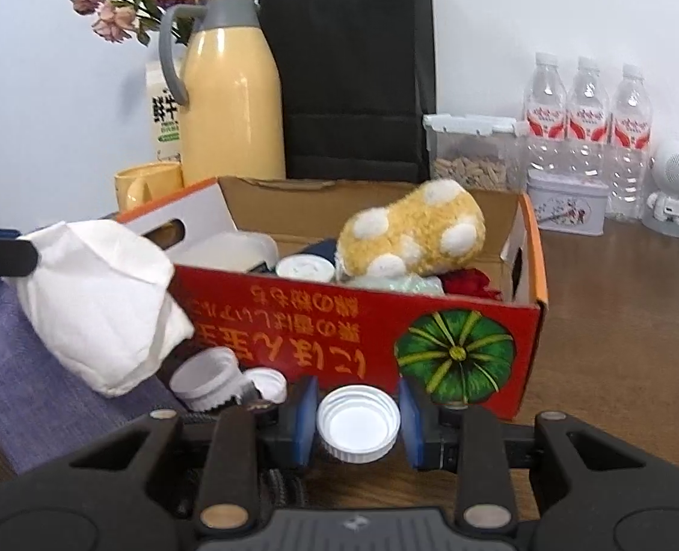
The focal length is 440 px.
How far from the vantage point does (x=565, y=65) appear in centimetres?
52.8

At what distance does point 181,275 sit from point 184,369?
0.176ft

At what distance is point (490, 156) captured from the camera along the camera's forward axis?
50.4cm

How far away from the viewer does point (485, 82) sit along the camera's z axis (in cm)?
59.0

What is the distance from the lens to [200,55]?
479mm

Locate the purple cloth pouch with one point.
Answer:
(20, 356)

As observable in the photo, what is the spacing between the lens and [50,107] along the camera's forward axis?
0.98 meters

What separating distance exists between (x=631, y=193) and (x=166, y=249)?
23.04 inches

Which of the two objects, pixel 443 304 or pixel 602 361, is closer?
pixel 443 304

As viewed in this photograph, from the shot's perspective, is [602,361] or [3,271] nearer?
[3,271]

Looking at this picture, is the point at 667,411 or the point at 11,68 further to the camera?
the point at 11,68

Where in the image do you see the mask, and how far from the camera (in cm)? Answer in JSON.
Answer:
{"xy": [99, 302], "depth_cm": 19.4}

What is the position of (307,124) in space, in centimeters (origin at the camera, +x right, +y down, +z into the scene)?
(-4.6, -21.5, 61.3)

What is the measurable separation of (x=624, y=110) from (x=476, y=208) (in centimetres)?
40.0

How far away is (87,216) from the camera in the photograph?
1064 millimetres

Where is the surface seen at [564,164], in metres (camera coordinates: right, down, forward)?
(0.303, -0.152, 0.539)

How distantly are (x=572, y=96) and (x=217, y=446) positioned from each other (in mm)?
629

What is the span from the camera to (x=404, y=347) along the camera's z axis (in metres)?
0.22

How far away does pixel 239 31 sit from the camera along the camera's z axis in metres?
0.48
